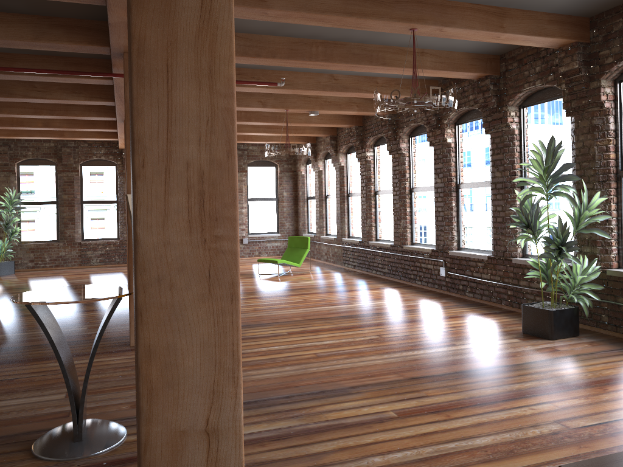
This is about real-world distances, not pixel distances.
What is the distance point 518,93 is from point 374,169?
15.3 feet

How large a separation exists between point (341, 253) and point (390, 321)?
6219 mm

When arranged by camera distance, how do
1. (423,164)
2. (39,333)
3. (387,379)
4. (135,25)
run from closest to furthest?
(135,25)
(387,379)
(39,333)
(423,164)

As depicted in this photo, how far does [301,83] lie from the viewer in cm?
781

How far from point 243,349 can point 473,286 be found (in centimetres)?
396

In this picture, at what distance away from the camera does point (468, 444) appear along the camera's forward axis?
316 centimetres

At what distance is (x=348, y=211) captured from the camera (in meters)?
12.7

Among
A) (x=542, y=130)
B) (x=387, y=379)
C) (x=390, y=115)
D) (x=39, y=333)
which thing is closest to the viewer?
(x=387, y=379)

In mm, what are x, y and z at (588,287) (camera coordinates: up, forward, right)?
(-829, 5631, 2889)

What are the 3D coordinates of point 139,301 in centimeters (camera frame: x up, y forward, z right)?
(-25, 147, -47)

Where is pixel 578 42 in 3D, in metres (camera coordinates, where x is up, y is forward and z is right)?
(1.78, 5.76, 2.86)

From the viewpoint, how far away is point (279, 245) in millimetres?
15748

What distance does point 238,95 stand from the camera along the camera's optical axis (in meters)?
9.00

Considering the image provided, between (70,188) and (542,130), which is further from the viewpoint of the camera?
(70,188)

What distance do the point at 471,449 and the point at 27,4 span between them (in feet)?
17.3

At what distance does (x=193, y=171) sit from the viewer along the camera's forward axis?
4.99 feet

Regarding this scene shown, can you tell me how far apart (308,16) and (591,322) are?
14.5 ft

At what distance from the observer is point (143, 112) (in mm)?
1480

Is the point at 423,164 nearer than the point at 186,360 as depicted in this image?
No

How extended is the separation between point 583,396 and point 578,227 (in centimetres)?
216

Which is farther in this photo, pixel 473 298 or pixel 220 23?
pixel 473 298

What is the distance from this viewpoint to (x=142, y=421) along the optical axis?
1472 millimetres

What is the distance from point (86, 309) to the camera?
26.0ft
